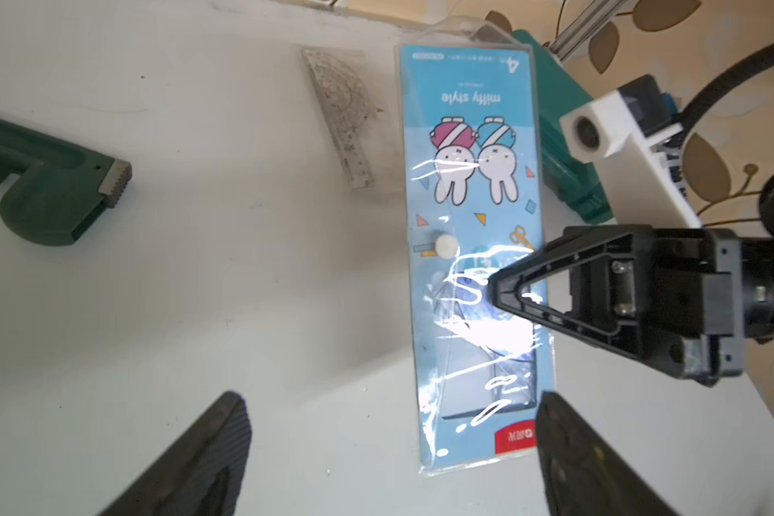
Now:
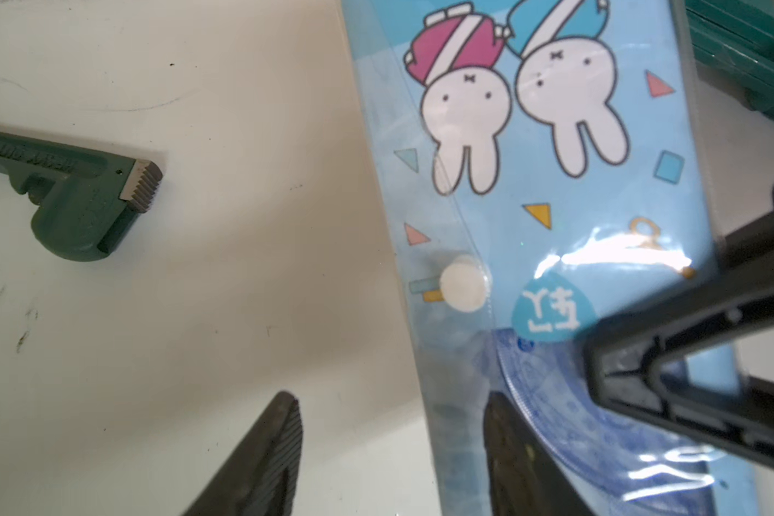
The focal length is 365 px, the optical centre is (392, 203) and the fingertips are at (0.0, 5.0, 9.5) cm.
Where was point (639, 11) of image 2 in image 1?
[526, 141]
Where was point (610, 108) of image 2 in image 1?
[512, 178]
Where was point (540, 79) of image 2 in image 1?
[488, 159]
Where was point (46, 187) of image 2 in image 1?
[14, 169]
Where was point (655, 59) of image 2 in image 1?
[529, 162]
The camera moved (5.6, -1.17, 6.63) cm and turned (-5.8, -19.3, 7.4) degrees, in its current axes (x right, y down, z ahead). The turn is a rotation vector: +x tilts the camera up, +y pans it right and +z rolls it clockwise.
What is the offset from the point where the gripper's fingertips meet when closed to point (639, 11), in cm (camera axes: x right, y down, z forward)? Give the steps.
Same point in image 1: (526, 141)
Lens distortion: small, but non-square pixels can throw off triangulation
Depth ~ 9.5 cm
Right of the camera ~ 6.4 cm
Down from the camera ~ -4.7 cm
Offset = (right, down, depth) - fingertips = (6.4, -4.7, 9.5) - (0.0, 5.0, 9.5) = (6.4, -9.7, 0.0) cm
Would closing now pinch that exact spot? no
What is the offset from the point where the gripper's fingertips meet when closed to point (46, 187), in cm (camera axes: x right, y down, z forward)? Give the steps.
Same point in image 1: (14, 169)
Lens distortion: small
Corrected for the turn = (14, 169) rotated by (5.8, 19.3, -7.4) degrees = (204, 175)
Parallax in x = 204 - 46 = 158 px
Pixels from centre = 204 - 392 = -188 px
Depth = (focal length * move right - pixels from centre * move ahead) / parallax = (365 * 5.6 - (-188) * 6.63) / 158 = (2044 - (-1246.44)) / 158 = 3290.44 / 158 = 20.8 cm
Right of the camera = (x - centre x) * depth / focal length = (46 - 392) * 20.8 / 365 = -19.7 cm
Down from the camera = (y - centre y) * depth / focal length = (187 - 203) * 20.8 / 365 = -0.9 cm
Offset = (right, down, depth) - fingertips = (-19.7, -0.9, 20.8) - (0.0, 5.0, 9.5) = (-19.7, -5.9, 11.3) cm
Would closing now pinch that exact spot? no
